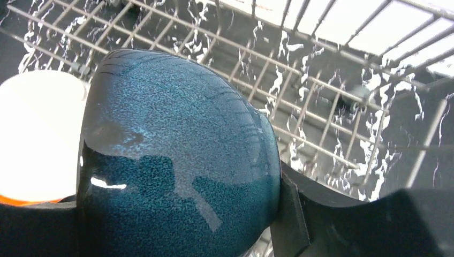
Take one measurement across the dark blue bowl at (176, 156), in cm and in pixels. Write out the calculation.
Actual size ≈ 7.2 cm
Edges: (84, 153), (278, 153)
Size in pixels = 278 − 84 = 194 px
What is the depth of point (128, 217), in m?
0.07
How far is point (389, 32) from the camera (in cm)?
29.3
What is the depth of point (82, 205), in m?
0.06
